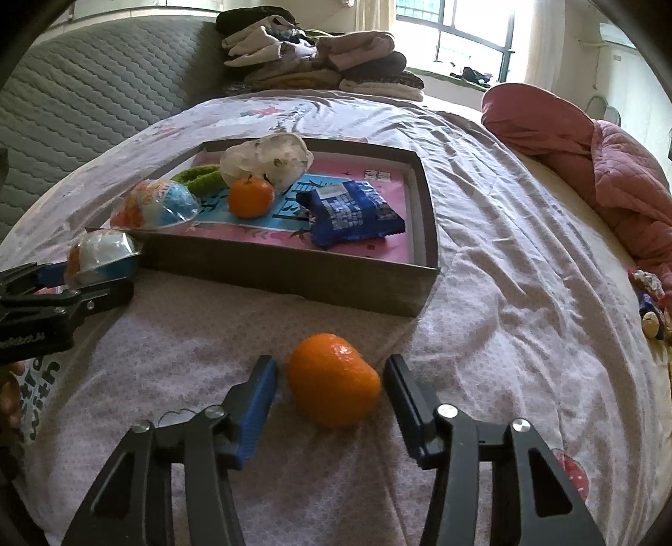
Tell me if pixel column 493, row 238 is nearer to the camera than 0.4 metres. Yes or no? -> yes
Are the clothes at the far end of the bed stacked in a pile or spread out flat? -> They are stacked in a pile.
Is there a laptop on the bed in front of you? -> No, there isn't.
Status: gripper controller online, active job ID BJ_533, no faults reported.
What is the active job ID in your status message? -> The active job ID is BJ_533.
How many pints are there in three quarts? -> Six pints.
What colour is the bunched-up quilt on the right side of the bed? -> The quilt is pink.
